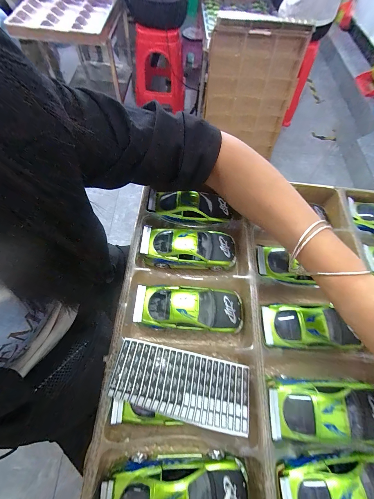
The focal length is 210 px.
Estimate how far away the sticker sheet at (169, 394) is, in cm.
20.5
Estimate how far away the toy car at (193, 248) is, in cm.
28.6
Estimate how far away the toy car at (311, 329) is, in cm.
24.7
